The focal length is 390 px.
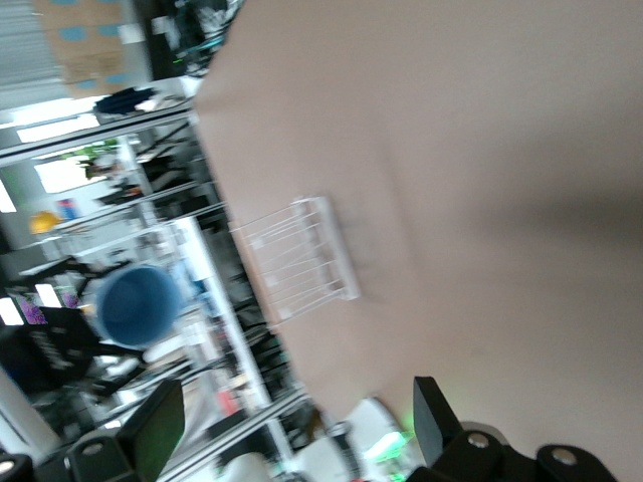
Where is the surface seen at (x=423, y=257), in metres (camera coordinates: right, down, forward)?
(0.151, 0.023, 0.593)

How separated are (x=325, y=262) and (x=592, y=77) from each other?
620 millimetres

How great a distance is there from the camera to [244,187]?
3.906 ft

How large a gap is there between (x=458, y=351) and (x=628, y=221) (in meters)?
0.333

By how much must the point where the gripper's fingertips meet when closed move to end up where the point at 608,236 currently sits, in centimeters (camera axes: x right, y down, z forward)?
(27.5, -6.5, 19.5)

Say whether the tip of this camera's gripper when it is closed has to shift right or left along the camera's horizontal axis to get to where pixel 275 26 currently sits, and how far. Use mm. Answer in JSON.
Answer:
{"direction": "left", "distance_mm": 77}

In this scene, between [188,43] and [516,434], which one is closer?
[516,434]

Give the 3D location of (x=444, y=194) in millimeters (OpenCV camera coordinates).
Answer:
(158, -63, 509)

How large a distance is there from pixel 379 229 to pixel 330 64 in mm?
277

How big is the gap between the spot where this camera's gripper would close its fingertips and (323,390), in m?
1.204

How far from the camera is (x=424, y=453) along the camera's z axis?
0.131m

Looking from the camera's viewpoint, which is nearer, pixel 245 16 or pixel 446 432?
pixel 446 432

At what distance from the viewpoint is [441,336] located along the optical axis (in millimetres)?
630

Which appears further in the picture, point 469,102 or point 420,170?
point 420,170

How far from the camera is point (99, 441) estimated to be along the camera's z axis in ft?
0.351

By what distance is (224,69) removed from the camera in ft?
3.214

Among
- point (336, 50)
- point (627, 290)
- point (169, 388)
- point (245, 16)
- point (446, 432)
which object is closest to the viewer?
point (446, 432)

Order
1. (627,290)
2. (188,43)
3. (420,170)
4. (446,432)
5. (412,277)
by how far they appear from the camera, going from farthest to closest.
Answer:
(188,43) > (412,277) > (420,170) > (627,290) > (446,432)

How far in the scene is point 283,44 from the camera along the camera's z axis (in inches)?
27.69

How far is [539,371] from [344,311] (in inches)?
18.94

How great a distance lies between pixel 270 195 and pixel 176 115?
565mm

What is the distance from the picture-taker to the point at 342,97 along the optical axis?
24.32 inches

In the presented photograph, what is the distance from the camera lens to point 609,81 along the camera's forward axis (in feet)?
1.034

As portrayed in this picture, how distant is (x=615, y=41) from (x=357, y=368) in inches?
32.81

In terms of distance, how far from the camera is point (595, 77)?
32.2 cm

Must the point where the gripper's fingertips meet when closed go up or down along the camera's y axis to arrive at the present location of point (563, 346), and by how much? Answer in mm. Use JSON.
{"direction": "down", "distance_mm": 61}

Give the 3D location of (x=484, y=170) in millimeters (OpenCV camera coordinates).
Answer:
(184, -83, 445)
